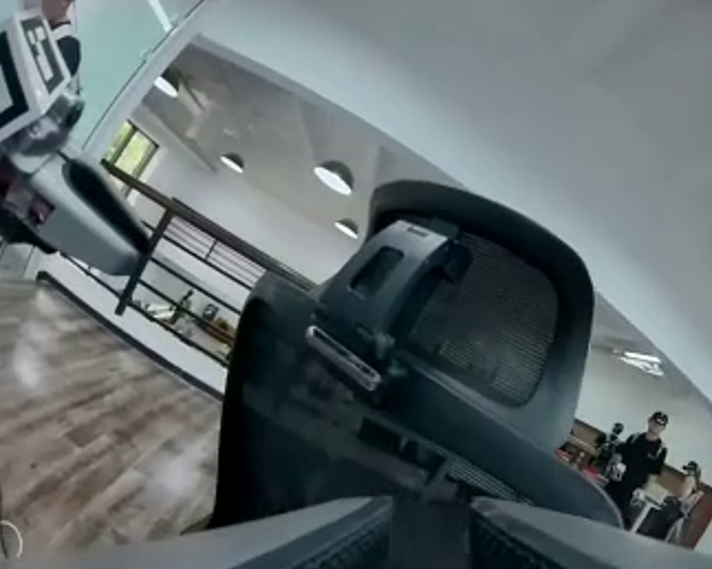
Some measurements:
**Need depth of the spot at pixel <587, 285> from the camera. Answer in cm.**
The spot at pixel <587, 285> sits about 25.0 cm away.

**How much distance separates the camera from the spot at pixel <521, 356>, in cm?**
Somewhere near 25.8 cm.

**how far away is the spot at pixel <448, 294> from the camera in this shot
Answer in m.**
0.289 m.

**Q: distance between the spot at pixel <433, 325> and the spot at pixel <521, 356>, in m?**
It comes to 0.084 m.

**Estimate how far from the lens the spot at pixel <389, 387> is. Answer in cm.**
Approximately 23.8 cm.

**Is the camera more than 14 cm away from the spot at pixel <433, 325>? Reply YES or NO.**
YES.

